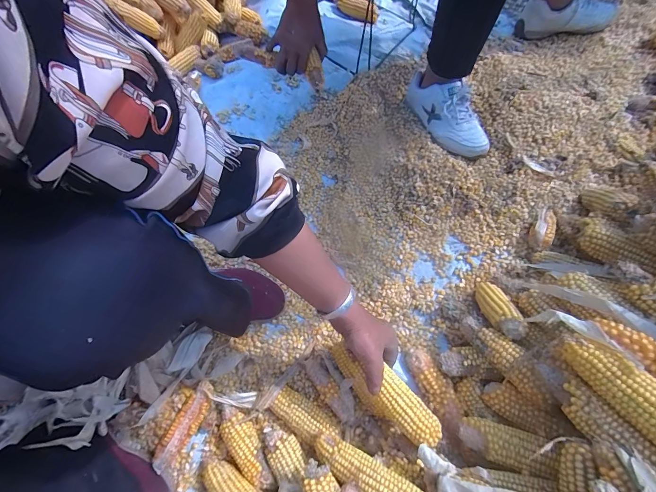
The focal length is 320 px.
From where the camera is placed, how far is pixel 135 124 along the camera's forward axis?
7.47 inches

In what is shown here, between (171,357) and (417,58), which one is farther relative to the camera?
(417,58)

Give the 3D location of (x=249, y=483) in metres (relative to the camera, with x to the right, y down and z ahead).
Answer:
(-0.117, 0.354, 0.474)

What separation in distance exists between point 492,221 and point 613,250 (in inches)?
7.78

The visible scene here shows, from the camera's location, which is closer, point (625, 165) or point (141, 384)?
point (141, 384)

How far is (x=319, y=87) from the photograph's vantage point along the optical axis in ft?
2.271

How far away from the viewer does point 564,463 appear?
337 mm

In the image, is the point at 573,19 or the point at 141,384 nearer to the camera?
the point at 141,384

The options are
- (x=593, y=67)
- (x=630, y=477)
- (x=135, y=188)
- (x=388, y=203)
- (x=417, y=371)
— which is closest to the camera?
(x=135, y=188)

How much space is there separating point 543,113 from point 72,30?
81.5 centimetres

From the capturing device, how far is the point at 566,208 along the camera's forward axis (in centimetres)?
64.6

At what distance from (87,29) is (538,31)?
1.175 m

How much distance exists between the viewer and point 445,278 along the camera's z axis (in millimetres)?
619

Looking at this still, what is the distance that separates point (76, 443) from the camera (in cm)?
42.9

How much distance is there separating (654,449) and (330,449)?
0.352 m

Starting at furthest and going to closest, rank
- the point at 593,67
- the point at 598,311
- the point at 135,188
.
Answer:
the point at 593,67, the point at 598,311, the point at 135,188

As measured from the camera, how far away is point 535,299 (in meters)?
0.473

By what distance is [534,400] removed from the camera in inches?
17.03

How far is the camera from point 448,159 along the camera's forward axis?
2.157ft

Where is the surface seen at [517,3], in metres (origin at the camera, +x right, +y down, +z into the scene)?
(0.607, -0.774, 1.013)

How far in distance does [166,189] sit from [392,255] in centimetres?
48.6

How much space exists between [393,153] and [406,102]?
161 mm

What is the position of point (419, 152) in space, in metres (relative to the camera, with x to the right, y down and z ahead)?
(0.198, -0.203, 0.686)
